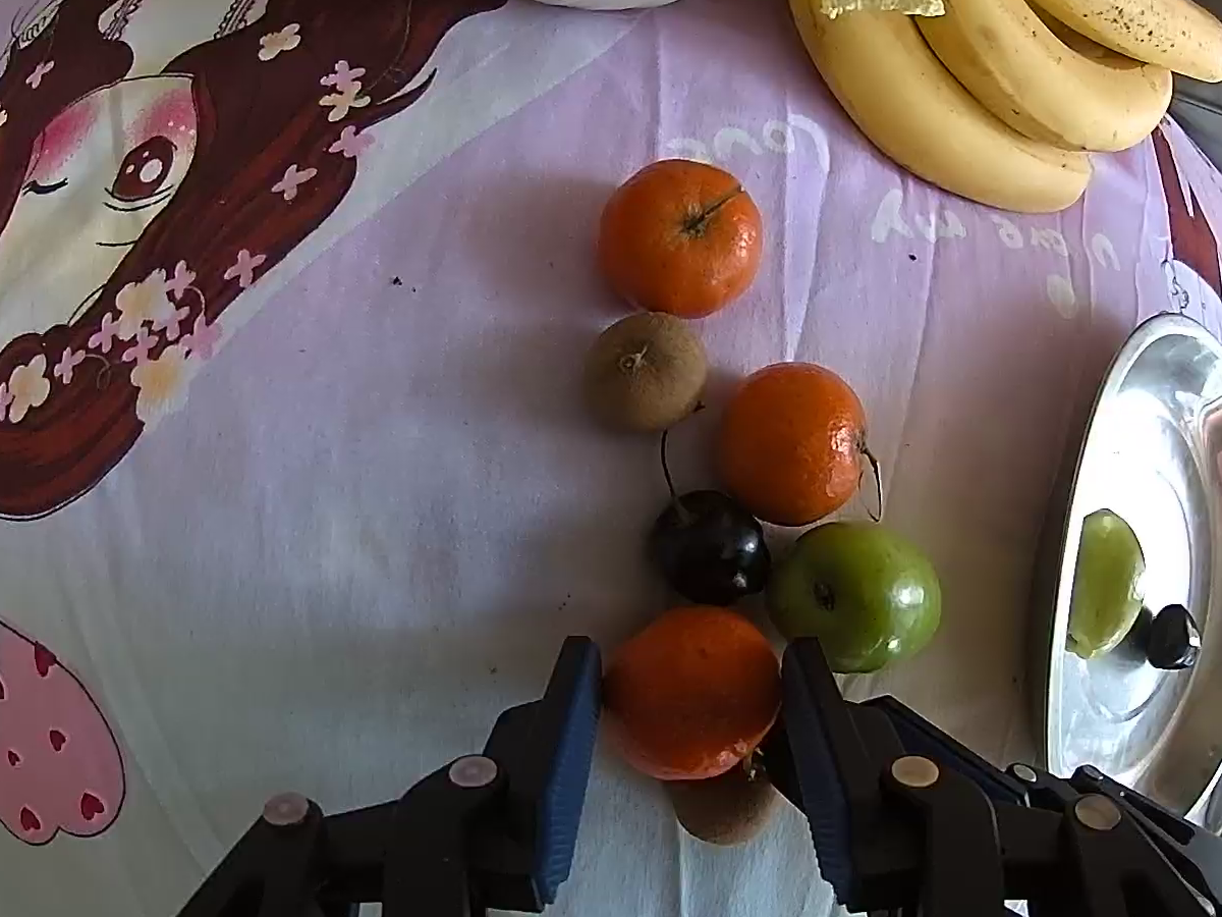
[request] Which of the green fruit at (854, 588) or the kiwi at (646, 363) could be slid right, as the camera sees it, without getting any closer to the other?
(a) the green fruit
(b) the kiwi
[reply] a
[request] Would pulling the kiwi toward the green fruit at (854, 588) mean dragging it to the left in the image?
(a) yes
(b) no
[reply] b
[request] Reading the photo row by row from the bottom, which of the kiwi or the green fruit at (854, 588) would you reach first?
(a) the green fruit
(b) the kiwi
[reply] a
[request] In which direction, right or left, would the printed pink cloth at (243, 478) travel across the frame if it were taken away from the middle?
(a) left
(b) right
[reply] a
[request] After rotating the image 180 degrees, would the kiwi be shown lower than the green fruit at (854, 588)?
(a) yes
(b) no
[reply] a
